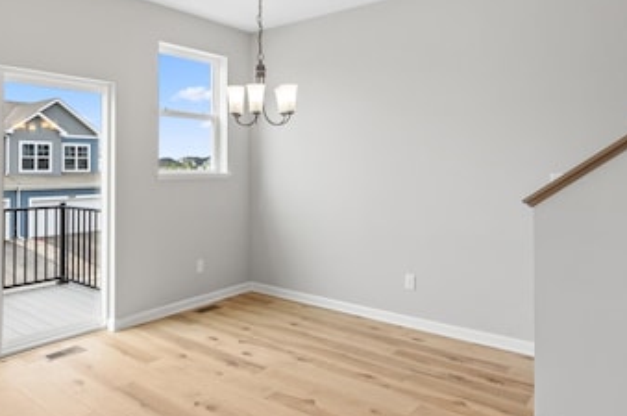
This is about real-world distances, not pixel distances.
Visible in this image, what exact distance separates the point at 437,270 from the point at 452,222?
420mm

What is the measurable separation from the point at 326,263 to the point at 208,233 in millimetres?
1207

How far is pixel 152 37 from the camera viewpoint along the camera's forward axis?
401 centimetres

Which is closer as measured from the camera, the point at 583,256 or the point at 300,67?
the point at 583,256

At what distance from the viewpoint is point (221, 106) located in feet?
16.1

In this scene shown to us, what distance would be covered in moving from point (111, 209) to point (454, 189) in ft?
9.26

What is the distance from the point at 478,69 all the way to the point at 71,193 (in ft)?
11.5

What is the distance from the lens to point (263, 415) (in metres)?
2.72

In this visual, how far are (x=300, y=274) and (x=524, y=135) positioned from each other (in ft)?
7.81

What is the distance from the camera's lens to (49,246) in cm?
483

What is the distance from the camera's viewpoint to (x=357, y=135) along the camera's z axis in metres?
4.49

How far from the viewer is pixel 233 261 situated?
201 inches

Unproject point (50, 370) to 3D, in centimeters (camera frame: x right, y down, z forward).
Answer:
(-178, 109, 305)

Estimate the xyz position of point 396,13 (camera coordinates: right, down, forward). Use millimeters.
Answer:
(691, -1718, 4220)

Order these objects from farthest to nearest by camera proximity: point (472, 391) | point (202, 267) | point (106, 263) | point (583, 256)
point (202, 267) > point (106, 263) > point (472, 391) > point (583, 256)

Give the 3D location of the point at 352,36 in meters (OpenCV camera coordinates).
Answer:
(0.33, -1.63, 4.46)

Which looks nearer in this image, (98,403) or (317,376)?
(98,403)

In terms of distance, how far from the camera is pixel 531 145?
3775 millimetres

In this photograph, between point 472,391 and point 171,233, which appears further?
point 171,233

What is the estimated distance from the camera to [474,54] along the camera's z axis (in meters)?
3.92

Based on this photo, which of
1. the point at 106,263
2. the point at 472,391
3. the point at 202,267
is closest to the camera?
the point at 472,391

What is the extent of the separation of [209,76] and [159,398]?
3258 mm

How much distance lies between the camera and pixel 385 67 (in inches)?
170
